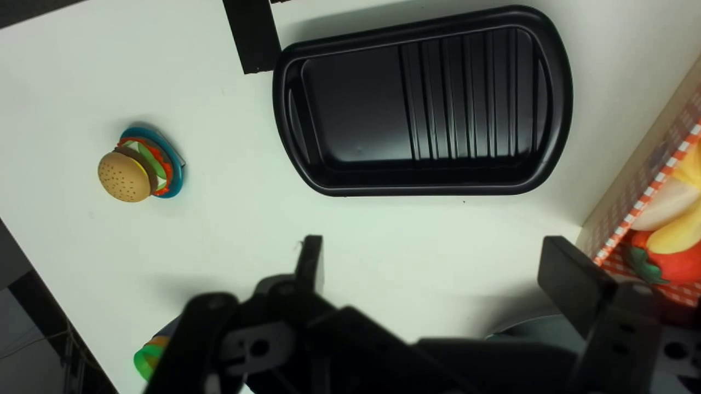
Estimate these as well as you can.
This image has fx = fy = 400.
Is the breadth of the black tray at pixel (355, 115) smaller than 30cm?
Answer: yes
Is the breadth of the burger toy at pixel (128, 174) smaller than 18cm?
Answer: yes
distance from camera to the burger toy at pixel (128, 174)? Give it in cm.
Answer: About 47.5cm from the camera.
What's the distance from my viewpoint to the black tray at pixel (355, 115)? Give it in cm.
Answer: 39.4cm from the camera.
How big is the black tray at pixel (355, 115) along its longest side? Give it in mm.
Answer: Estimated 264mm.
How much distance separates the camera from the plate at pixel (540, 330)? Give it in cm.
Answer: Roughly 43.3cm from the viewpoint.
